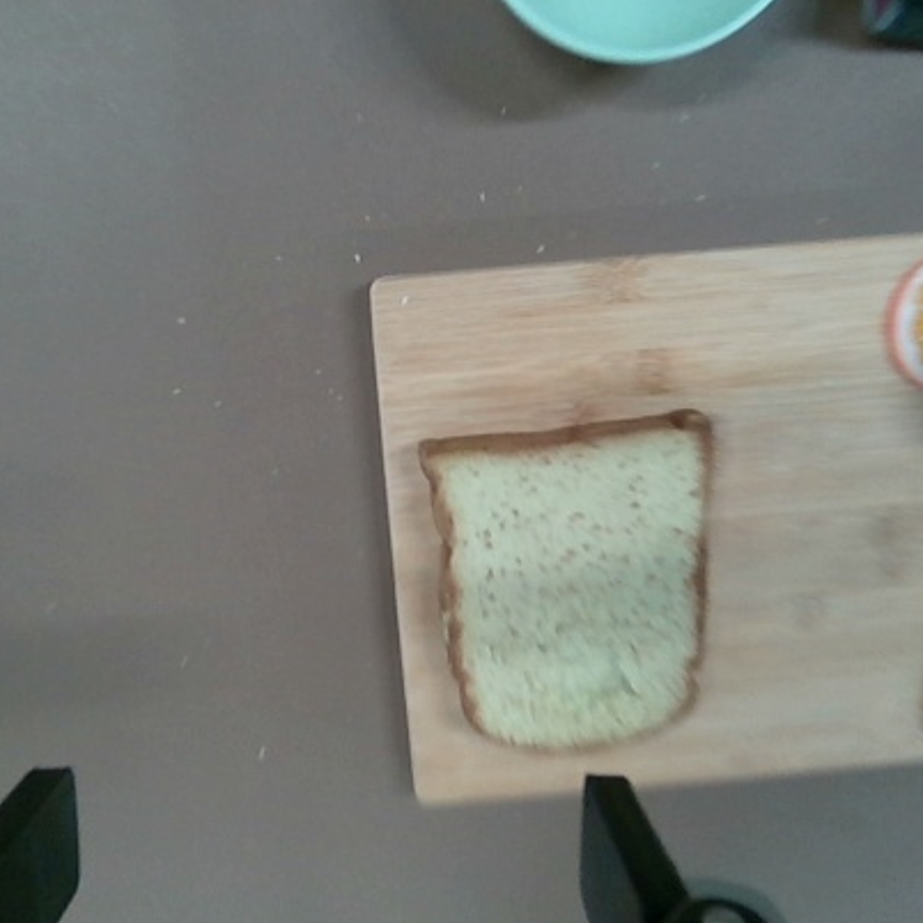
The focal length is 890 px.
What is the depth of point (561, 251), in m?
0.36
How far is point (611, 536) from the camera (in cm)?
36.6
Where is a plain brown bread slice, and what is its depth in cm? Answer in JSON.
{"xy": [570, 529], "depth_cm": 36.5}
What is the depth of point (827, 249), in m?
0.34
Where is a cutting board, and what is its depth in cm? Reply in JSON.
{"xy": [832, 533], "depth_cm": 37.7}
